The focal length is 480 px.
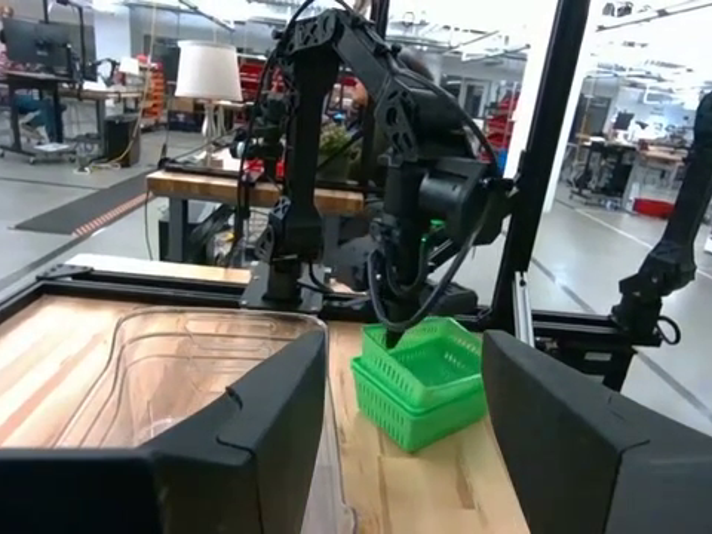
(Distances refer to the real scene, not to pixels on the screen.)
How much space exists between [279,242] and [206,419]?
691 millimetres

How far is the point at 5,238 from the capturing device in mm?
3178

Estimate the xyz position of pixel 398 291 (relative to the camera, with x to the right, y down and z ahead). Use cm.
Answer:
(4.4, 2.5, 49.6)

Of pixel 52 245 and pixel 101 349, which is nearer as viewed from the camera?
pixel 101 349

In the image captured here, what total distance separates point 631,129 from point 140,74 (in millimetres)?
5440

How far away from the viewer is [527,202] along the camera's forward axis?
2.417ft

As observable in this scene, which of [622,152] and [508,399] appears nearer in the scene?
[508,399]

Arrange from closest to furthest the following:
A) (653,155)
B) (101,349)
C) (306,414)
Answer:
(306,414) → (101,349) → (653,155)

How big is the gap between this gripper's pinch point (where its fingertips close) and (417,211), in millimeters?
387

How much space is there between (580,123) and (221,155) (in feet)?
16.282

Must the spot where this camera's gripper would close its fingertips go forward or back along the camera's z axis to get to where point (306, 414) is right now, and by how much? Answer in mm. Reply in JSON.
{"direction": "back", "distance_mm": 25}

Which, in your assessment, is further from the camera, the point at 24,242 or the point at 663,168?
the point at 663,168

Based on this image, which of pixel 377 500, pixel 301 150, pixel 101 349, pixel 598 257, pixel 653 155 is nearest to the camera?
pixel 377 500

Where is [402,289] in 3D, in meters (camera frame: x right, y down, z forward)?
(0.048, 0.024, 0.495)

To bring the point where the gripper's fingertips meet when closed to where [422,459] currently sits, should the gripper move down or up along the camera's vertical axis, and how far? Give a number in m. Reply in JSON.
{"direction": "down", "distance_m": 0.182}

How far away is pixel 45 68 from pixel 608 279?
18.260 feet

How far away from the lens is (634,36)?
202.21 inches

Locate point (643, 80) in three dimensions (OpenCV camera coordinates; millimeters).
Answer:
(3206, -2078, 5248)

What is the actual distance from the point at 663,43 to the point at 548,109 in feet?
18.837

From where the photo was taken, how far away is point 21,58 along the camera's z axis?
15.593 ft

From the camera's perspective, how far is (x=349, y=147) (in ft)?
5.725

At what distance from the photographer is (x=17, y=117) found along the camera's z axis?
16.392ft

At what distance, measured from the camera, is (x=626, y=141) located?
548.4 cm

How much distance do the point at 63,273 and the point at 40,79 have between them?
515.9 centimetres

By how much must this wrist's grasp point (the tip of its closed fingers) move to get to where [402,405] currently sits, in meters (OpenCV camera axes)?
(0.036, 0.124, 0.388)

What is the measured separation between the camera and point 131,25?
4.868 metres

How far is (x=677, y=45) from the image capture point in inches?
196.83
